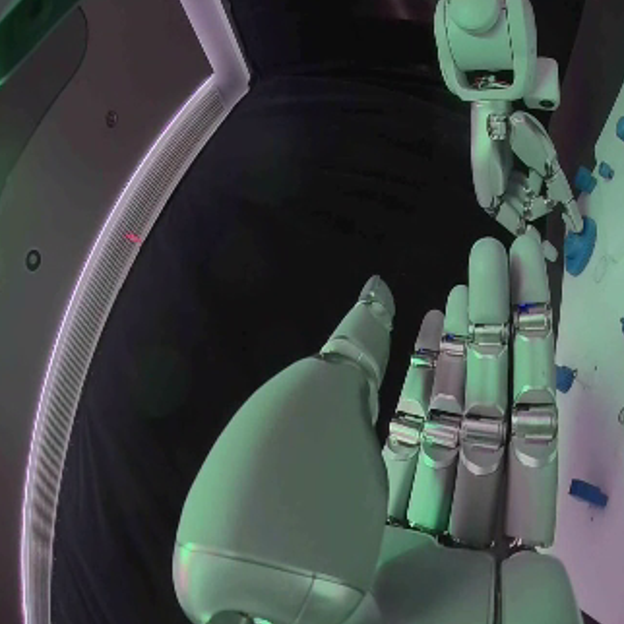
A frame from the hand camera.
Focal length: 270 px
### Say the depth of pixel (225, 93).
1349 millimeters

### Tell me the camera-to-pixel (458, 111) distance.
841 millimeters

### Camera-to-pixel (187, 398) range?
798 millimeters

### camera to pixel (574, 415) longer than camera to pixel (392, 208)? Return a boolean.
false

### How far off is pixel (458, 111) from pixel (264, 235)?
835 millimeters

